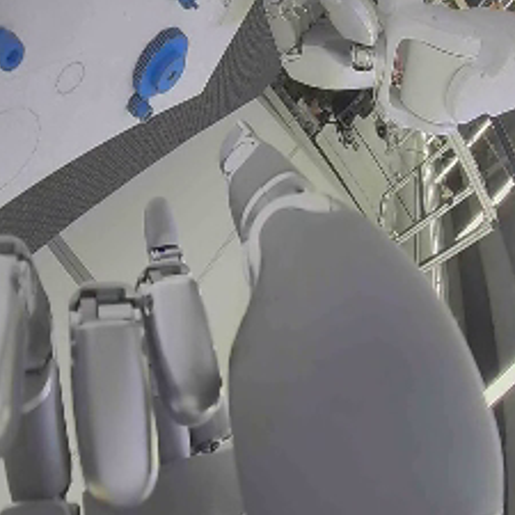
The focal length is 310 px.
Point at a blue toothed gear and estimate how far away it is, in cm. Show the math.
Location: (161, 62)
Opposite edges: (131, 110), (183, 32)
Apparent size = √((183 - 131)² + (110 - 32)²) = 94 px
Actual size ≈ 7.9 cm
Depth = focal length × actual size / apparent size = 310 × 7.9 / 94 = 26.1 cm
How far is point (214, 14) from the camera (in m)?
0.284
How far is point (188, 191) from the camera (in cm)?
127.3
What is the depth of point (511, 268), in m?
2.142
